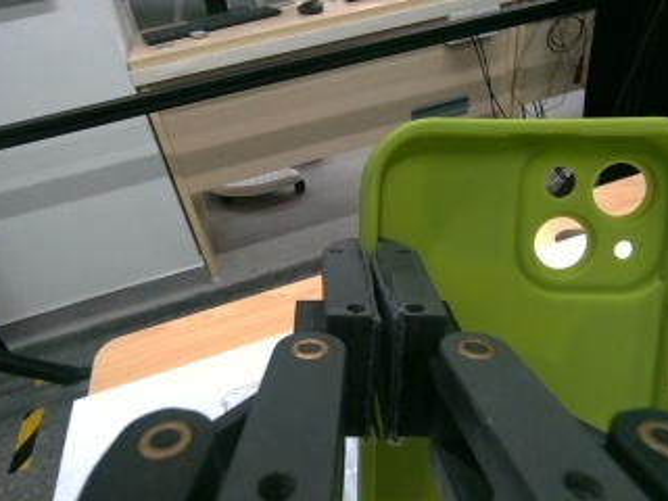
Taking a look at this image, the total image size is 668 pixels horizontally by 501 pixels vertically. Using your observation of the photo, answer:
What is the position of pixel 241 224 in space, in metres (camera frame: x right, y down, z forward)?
(-0.389, -0.108, 1.874)

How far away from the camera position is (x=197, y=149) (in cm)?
137.2

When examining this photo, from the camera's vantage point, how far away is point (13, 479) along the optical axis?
1080mm

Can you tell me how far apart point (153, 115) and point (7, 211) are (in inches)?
19.46

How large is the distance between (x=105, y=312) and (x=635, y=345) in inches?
64.40

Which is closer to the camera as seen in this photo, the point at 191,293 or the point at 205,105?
the point at 205,105

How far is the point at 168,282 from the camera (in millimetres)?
1521

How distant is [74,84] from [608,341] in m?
1.35

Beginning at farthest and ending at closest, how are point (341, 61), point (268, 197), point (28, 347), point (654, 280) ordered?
point (268, 197)
point (28, 347)
point (341, 61)
point (654, 280)

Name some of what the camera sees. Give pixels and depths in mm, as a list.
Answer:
- green phone case (543, 291): 103 mm

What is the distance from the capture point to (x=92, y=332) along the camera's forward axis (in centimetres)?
144.7

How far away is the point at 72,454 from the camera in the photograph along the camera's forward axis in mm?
358

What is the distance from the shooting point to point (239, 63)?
1227 millimetres

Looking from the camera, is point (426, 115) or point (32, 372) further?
point (426, 115)

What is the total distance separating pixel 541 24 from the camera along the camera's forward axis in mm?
1517

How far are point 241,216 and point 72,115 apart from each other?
1037 mm

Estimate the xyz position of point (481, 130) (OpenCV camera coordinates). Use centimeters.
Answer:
(2.8, -2.3, 8.7)

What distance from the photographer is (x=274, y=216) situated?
1.90 meters
